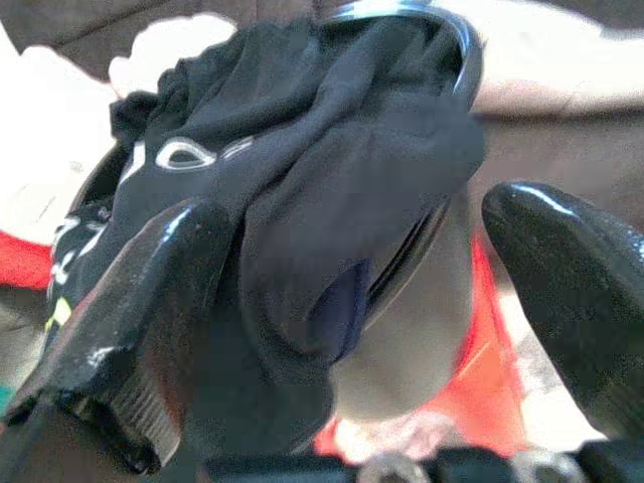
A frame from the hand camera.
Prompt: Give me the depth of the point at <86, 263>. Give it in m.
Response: 0.143 meters

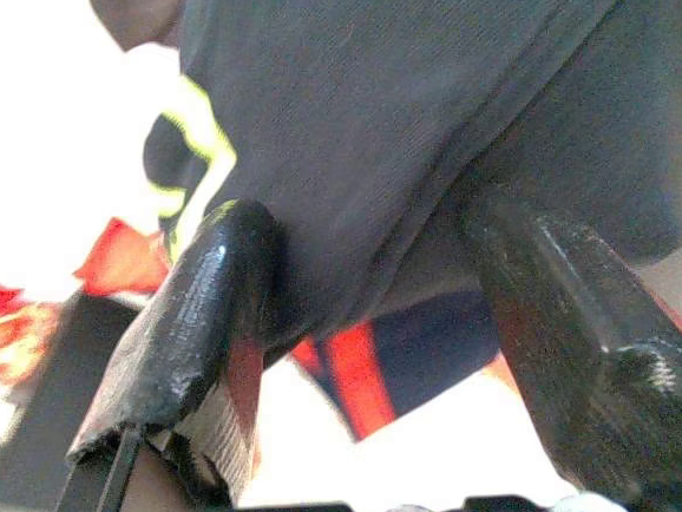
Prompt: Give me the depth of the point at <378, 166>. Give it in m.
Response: 0.090 meters

